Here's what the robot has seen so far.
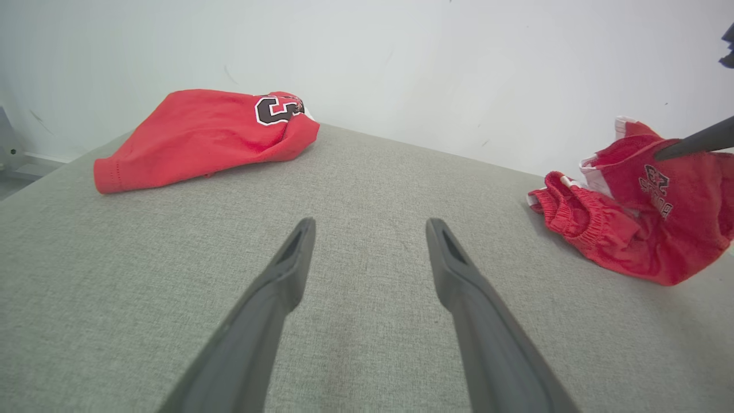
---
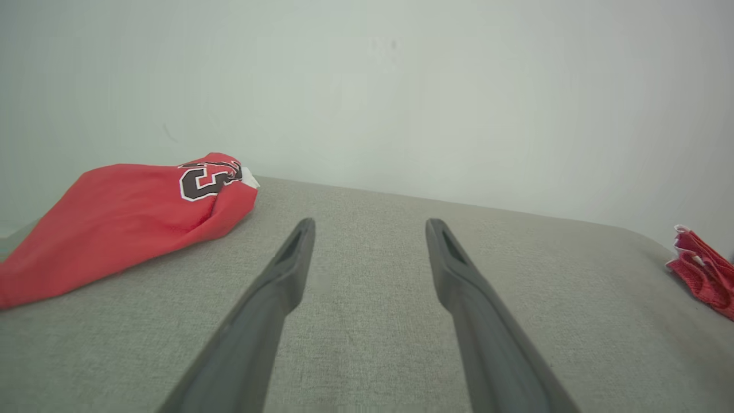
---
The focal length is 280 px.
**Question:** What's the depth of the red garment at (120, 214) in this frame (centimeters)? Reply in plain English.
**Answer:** The depth is 24.1 cm.

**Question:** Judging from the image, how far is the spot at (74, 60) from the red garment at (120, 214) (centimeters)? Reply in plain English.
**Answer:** 42.4 cm or so.

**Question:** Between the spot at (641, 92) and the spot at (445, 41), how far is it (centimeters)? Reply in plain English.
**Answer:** Estimated: 48.2 cm.

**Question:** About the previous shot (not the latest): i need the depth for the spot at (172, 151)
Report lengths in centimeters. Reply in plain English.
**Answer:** 25.3 cm.

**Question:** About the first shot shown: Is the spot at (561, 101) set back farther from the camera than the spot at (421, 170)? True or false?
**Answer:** True.

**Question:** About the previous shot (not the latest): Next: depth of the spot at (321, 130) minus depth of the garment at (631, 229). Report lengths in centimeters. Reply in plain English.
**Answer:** The spot at (321, 130) sits 14.9 cm further back.

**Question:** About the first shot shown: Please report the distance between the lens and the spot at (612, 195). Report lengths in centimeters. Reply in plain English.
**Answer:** It's about 29.9 cm away.

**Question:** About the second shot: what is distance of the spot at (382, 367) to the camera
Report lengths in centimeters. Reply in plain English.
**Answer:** Somewhere near 19.9 cm.

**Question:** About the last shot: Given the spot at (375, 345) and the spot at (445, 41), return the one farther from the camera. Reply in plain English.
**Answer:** the spot at (445, 41)

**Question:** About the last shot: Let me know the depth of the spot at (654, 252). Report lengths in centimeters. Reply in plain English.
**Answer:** Approximately 49.2 cm.

